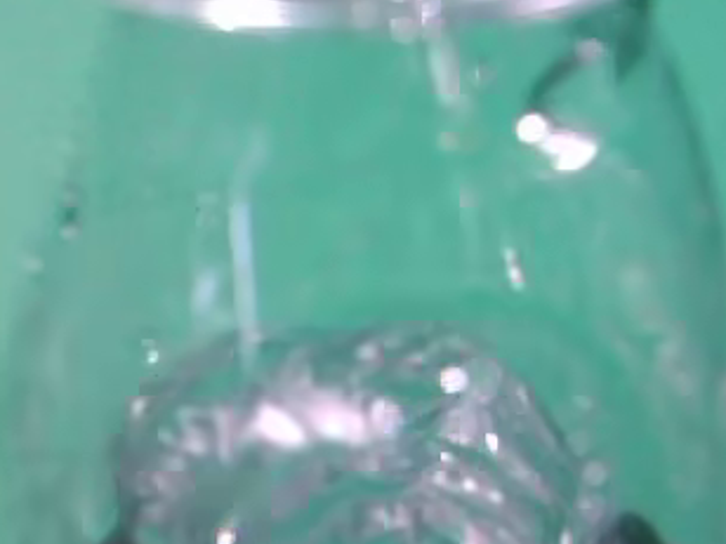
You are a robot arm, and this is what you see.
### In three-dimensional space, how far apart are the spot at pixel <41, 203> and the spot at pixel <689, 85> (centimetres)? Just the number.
22.1

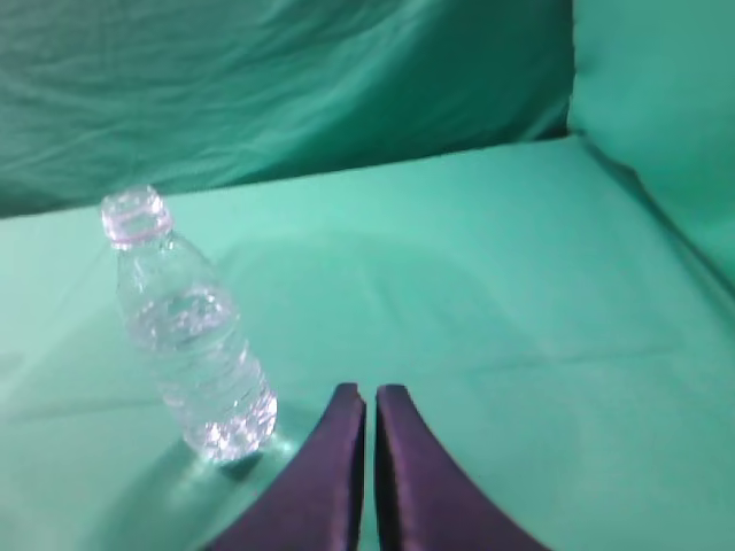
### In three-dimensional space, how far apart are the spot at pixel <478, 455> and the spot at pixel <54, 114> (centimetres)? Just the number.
65.0

